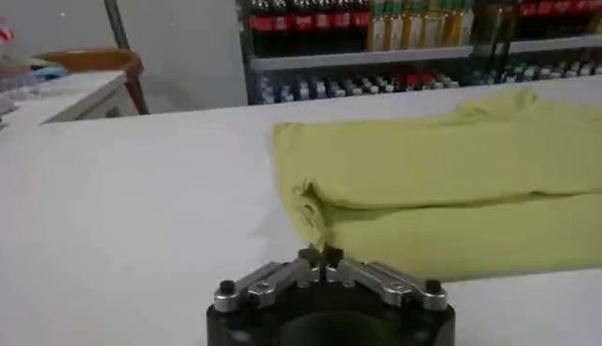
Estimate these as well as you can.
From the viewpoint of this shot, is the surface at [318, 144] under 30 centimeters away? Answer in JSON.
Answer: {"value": false}
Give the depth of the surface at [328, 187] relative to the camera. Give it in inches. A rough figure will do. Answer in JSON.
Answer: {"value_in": 12}
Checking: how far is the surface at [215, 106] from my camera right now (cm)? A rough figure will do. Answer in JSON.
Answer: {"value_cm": 181}
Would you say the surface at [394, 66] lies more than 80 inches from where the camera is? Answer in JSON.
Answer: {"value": false}
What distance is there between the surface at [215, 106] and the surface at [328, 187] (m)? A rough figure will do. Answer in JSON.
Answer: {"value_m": 1.65}
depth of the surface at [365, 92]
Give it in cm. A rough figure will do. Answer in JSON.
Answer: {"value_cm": 133}
